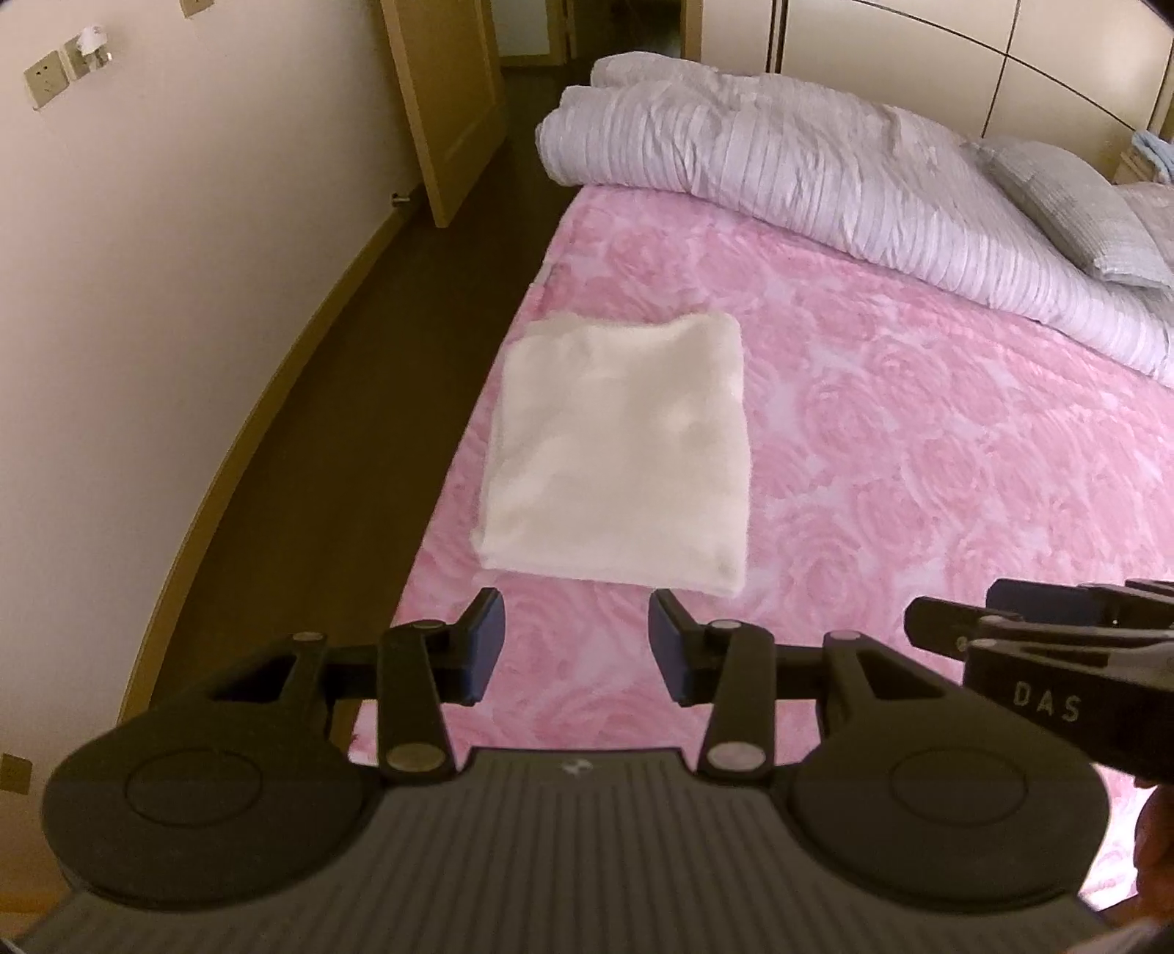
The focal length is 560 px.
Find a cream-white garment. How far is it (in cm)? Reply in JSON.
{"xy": [617, 461], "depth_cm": 45.3}
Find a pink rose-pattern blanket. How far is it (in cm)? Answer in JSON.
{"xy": [939, 445], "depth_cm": 53.1}
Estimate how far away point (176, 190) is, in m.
0.679
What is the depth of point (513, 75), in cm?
210.0
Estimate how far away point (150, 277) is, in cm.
69.9
